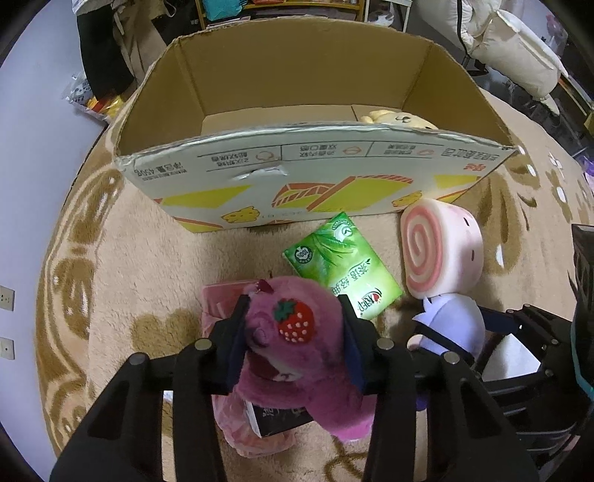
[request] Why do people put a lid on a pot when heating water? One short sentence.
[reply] A lid keeps heat and steam in, so the water boils faster.
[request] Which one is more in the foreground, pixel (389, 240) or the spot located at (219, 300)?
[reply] The spot located at (219, 300).
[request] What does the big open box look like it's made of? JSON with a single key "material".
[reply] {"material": "cardboard"}
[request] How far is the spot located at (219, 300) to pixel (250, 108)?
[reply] 7.9 inches.
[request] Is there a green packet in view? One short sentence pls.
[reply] Yes, there's a green packet in view.
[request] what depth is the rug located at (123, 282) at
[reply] 6.7 inches.
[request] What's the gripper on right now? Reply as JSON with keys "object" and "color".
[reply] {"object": "plush toy", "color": "pink"}
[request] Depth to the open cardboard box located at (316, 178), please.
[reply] 4.7 inches.
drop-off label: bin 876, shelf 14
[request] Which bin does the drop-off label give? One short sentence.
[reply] The label gives bin 876.
